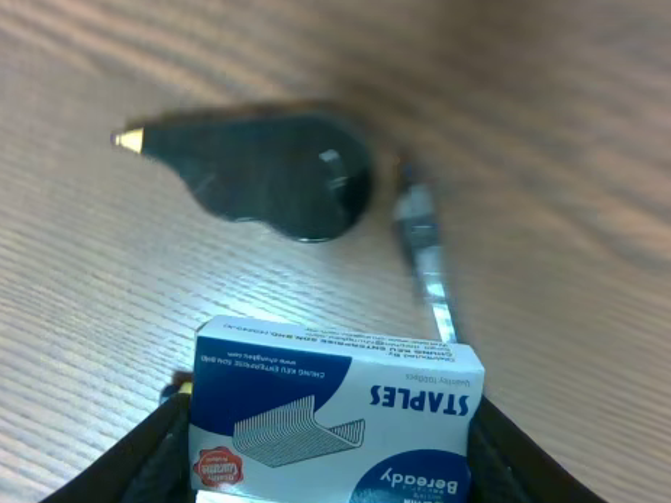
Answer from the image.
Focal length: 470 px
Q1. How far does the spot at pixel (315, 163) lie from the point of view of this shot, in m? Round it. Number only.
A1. 0.17

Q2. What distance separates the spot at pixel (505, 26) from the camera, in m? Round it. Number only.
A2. 0.17

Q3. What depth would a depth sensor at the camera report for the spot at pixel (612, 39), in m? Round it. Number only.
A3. 0.17

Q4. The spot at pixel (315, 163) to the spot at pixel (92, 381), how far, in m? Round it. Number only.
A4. 0.13

